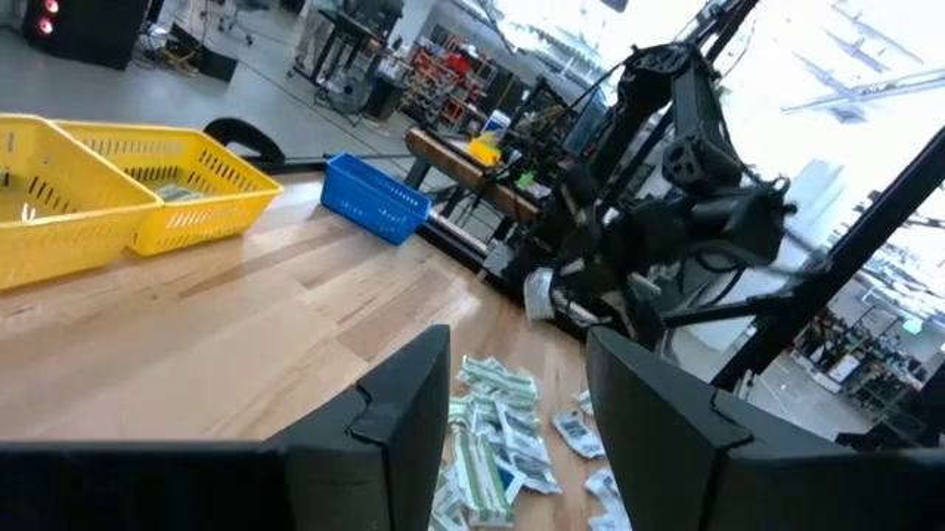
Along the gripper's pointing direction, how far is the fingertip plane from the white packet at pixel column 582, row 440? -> Roughly 306 mm.
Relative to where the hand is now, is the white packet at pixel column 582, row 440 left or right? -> The answer is right.
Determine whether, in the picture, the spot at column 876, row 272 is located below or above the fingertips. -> In the picture, the spot at column 876, row 272 is above the fingertips.
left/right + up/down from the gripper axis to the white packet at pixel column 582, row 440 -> Move 99 mm to the right and 277 mm down.
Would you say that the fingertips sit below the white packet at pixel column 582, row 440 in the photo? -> No.
